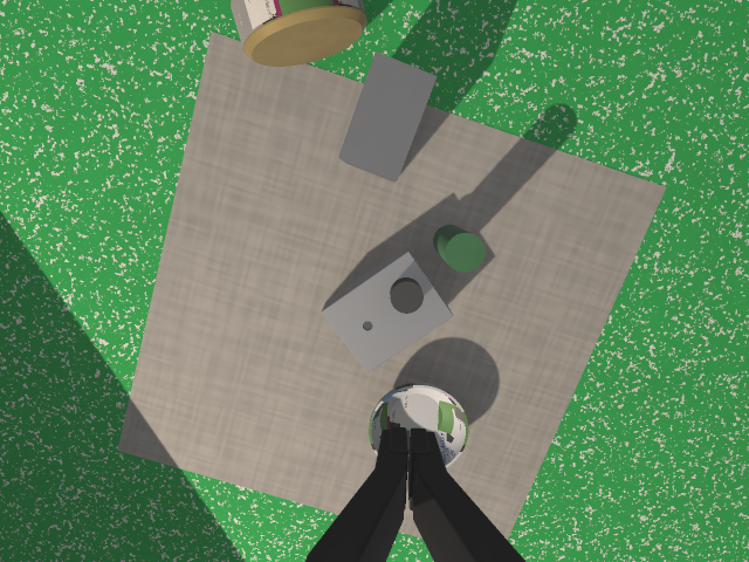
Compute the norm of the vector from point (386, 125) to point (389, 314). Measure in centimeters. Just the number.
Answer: 14.0
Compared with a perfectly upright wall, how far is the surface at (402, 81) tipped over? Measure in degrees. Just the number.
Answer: 90
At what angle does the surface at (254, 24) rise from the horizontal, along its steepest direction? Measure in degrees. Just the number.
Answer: 37
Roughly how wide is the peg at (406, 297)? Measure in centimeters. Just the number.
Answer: 2.5
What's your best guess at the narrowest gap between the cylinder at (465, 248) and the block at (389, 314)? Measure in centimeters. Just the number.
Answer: 1.8
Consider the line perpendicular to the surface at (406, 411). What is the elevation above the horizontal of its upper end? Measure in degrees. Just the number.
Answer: 90
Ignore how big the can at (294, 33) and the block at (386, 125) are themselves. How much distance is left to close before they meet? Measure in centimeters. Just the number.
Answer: 2.3
